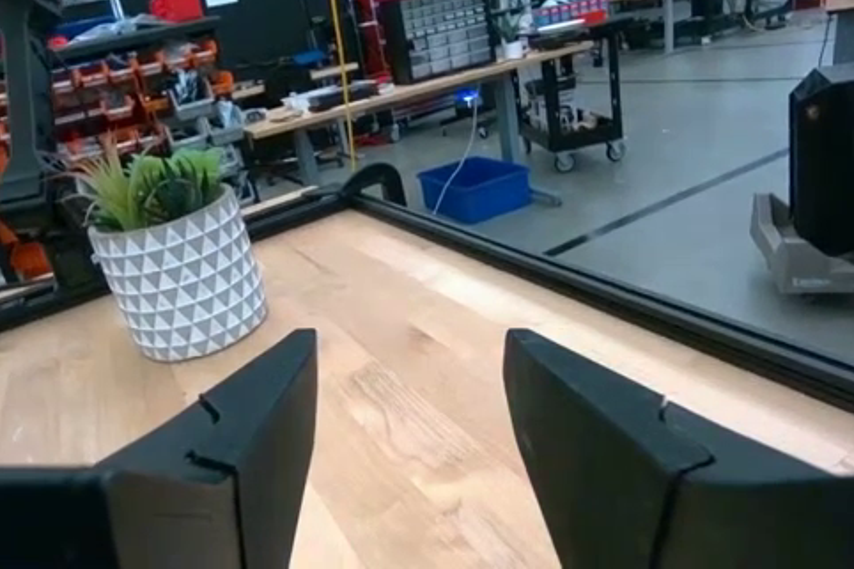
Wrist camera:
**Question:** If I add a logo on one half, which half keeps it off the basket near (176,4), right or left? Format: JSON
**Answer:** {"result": "right"}

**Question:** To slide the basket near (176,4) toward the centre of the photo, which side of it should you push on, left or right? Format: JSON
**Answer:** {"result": "left"}

